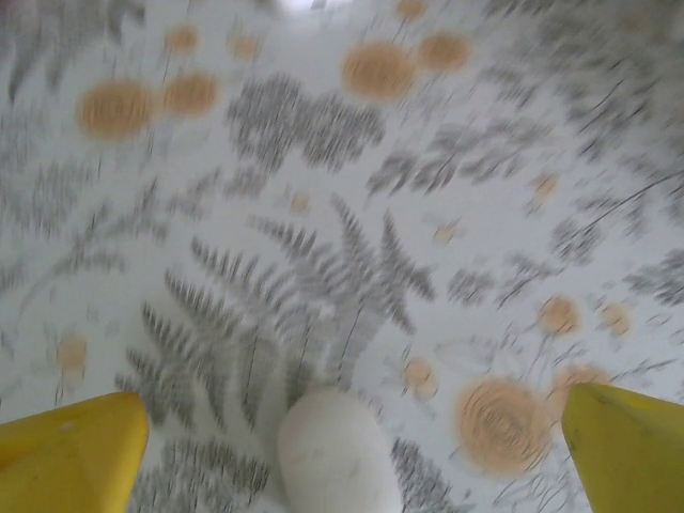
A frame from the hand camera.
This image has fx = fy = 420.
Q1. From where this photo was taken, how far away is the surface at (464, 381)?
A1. ~18.6cm.

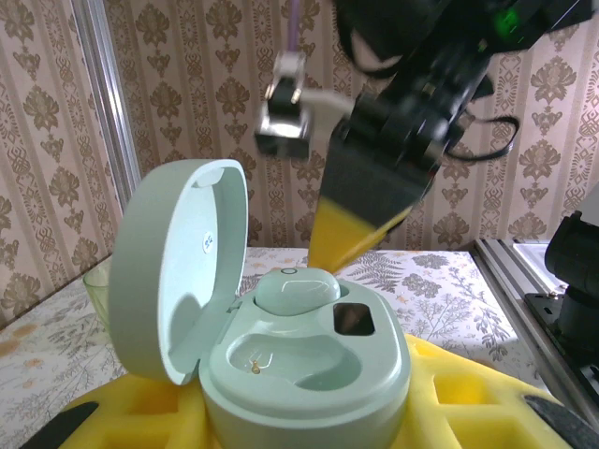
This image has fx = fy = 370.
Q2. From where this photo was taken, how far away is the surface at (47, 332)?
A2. ~51.0cm.

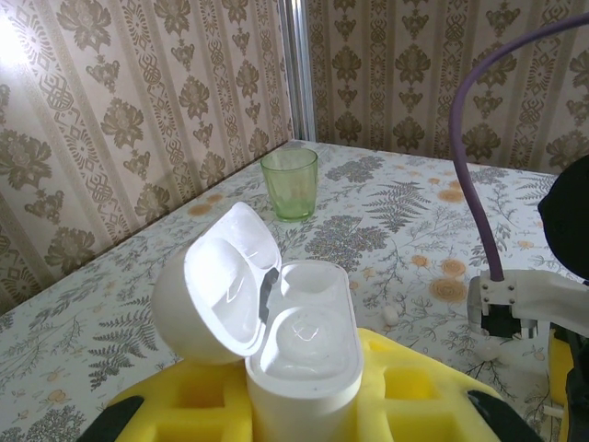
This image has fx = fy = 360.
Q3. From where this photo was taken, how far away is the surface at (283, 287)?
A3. ~8.5cm.

